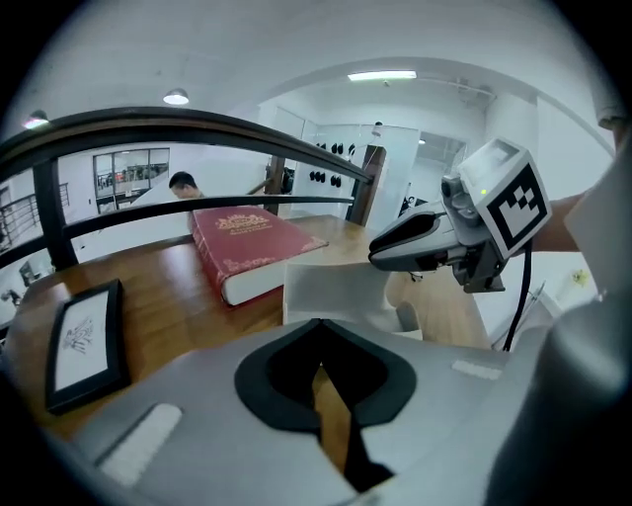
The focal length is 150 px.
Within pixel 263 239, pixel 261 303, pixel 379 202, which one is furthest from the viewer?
pixel 379 202

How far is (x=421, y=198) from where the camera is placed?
12.358 ft

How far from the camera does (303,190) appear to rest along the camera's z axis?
3.77m

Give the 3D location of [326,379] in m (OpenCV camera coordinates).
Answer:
(0.008, 0.117, 0.110)

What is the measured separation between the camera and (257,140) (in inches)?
14.23

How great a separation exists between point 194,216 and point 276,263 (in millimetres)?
235

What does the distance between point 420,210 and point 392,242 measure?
55mm

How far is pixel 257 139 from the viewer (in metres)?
0.36

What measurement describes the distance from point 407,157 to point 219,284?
3.38 metres

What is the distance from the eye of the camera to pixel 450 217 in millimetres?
123

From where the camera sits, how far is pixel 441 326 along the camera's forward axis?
17.7 cm

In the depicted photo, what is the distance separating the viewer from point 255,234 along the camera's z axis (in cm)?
23.7

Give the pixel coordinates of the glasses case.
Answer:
[341,292]

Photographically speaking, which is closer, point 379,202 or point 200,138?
point 200,138

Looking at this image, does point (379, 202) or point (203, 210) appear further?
point (379, 202)

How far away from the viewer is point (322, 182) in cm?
352.7

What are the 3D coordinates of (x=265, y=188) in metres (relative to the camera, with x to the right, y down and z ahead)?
(-0.776, -0.923, 2.063)

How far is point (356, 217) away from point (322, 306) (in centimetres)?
117.8
